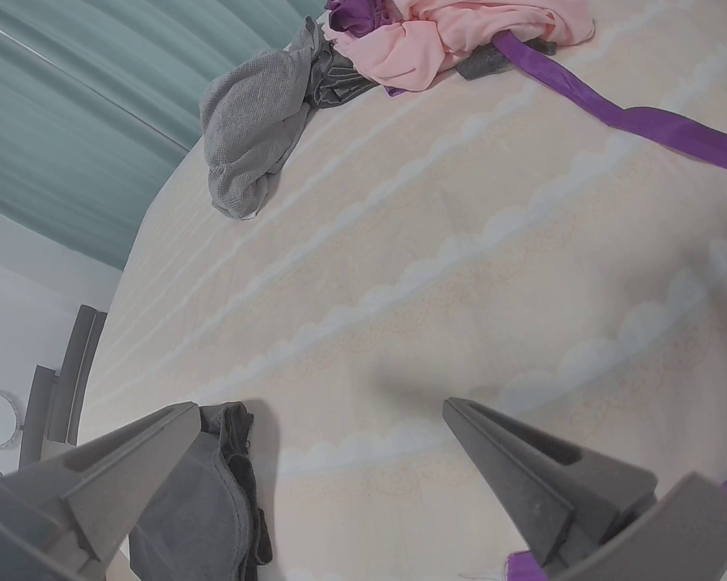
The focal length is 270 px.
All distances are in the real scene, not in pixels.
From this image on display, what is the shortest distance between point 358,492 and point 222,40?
1.601 meters

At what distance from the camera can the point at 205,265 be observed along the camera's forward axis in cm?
32.7

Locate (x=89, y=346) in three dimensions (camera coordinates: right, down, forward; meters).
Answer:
(-2.274, 0.530, 1.532)

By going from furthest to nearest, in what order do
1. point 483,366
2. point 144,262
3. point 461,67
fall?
point 144,262 > point 461,67 > point 483,366

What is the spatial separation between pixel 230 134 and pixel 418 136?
0.710ft

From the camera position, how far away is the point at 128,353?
0.433 meters

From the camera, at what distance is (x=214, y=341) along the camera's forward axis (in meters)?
0.244

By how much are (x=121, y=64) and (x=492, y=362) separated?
5.867ft

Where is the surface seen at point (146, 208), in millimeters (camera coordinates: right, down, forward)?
(-1561, -593, 1503)

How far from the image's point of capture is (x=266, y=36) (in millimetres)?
900

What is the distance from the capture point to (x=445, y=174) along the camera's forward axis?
164 mm

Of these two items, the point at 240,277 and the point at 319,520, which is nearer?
the point at 319,520

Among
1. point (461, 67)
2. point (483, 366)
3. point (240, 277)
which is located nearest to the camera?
point (483, 366)

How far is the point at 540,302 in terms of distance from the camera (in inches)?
4.39

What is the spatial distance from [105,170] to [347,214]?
2.029m

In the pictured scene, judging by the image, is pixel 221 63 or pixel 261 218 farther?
pixel 221 63

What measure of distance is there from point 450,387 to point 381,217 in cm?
11.5

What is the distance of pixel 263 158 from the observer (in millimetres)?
283

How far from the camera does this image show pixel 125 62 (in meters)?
0.721

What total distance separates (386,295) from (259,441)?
5.31 inches

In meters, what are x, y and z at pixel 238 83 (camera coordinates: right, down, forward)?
(-0.147, -0.260, 0.256)

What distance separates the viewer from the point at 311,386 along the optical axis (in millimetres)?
162
